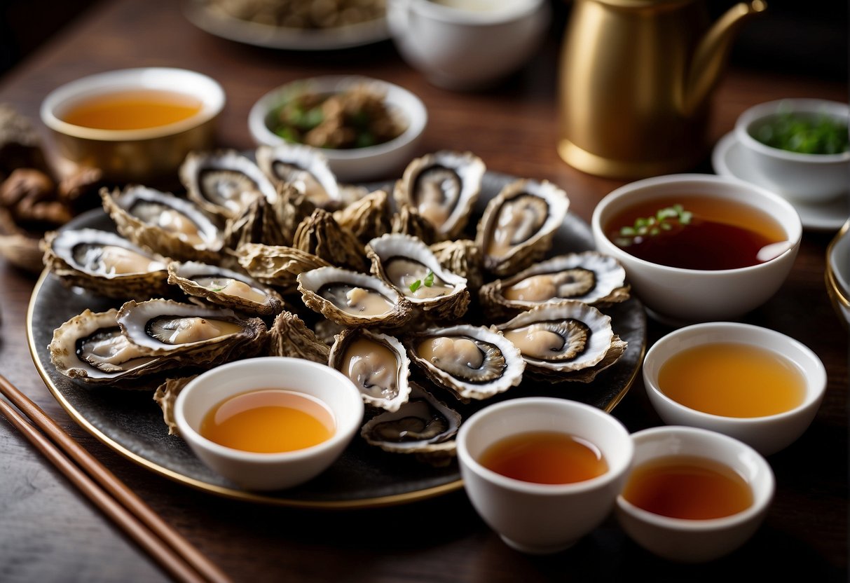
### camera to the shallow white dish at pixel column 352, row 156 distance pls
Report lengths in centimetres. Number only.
85.0

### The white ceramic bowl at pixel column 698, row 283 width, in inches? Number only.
4.3

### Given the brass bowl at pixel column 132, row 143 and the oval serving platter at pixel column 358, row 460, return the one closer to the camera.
oval serving platter

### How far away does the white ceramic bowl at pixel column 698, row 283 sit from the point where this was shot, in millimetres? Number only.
689

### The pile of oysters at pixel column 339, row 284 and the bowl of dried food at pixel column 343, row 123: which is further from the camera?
bowl of dried food

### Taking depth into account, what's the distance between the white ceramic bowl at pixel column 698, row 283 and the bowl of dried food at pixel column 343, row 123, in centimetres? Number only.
30.2

